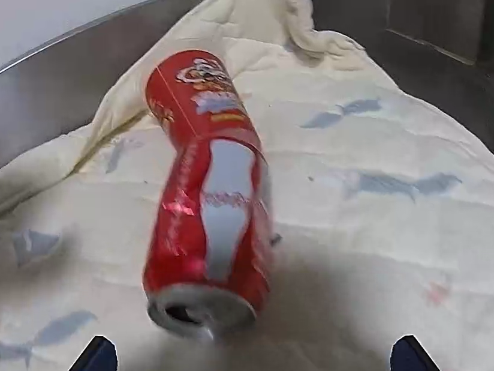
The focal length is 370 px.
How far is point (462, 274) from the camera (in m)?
0.20
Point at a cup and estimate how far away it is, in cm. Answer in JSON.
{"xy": [198, 90], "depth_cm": 25.5}
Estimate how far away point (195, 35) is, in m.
0.33
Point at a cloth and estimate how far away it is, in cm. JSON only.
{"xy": [431, 252], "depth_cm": 21.4}
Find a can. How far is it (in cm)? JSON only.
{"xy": [213, 222], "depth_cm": 17.4}
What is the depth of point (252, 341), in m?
0.20
